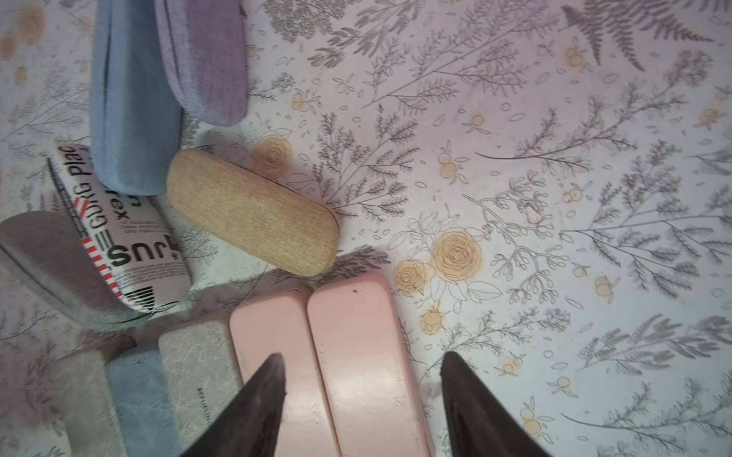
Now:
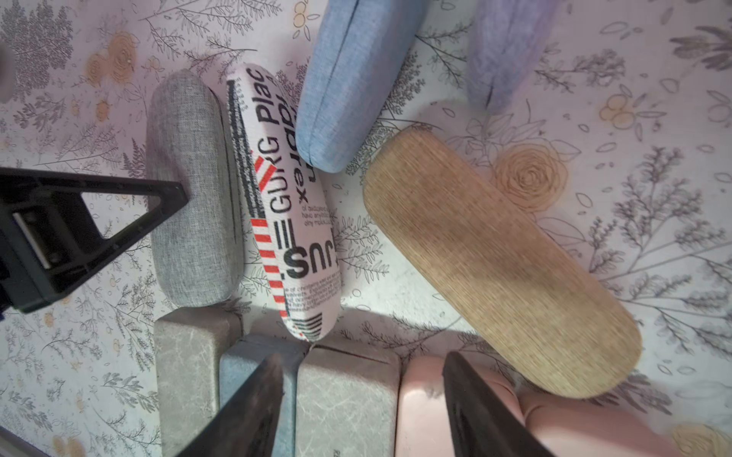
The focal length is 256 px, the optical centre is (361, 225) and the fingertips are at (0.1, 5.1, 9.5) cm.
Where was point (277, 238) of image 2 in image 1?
[99, 244]
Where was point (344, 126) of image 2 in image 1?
[125, 160]
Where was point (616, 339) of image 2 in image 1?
[314, 224]
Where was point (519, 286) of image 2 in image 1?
[259, 216]
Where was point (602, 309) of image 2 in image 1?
[300, 210]
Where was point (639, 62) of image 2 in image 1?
[299, 74]
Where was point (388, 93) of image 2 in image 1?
[177, 134]
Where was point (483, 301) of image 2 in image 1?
[247, 235]
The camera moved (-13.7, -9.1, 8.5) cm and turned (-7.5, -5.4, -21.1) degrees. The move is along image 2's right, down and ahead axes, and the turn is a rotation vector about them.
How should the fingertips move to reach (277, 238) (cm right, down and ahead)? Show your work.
Same point in image 1: (99, 244)
Lens distortion: small
With the camera's turn undone = (99, 244) rotated by (7.5, 5.4, 21.1) degrees = (154, 126)
Disparity in x = 154 - 277 = -123 px
Pixels from centre = 154 - 361 = -207 px
Depth = (focal length · move right - pixels from centre · move ahead) / disparity = (256 · (-13.7) - (-207) · 8.5) / (-123) = (-3507.2 - (-1759.5)) / (-123) = -1747.7 / (-123) = 14.2 cm
Right of the camera = (x - centre x) · depth / focal length = (277 - 361) · 14.2 / 256 = -4.7 cm
Down from the camera = (y - centre y) · depth / focal length = (238 - 225) · 14.2 / 256 = 0.7 cm
Offset = (right, down, depth) - fingertips = (-4.7, 0.7, 14.2) - (0.1, 5.1, 9.5) = (-4.8, -4.4, 4.7) cm
Would the fingertips close on that exact spot? no
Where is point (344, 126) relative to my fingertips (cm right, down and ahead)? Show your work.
Same point in image 1: (125, 160)
Lens distortion: small
With the camera's turn undone = (125, 160) rotated by (7.5, 5.4, 21.1) degrees = (196, 53)
Disparity in x = 196 - 344 = -148 px
Pixels from centre = 196 - 361 = -165 px
Depth = (focal length · move right - pixels from centre · move ahead) / disparity = (256 · (-13.7) - (-165) · 8.5) / (-148) = (-3507.2 - (-1402.5)) / (-148) = -2104.7 / (-148) = 14.2 cm
Right of the camera ≈ -1.0 cm
Down from the camera ≈ -5.2 cm
Offset = (right, down, depth) - fingertips = (-1.0, -5.2, 14.2) - (0.1, 5.1, 9.5) = (-1.1, -10.3, 4.7) cm
Would the fingertips close on that exact spot? no
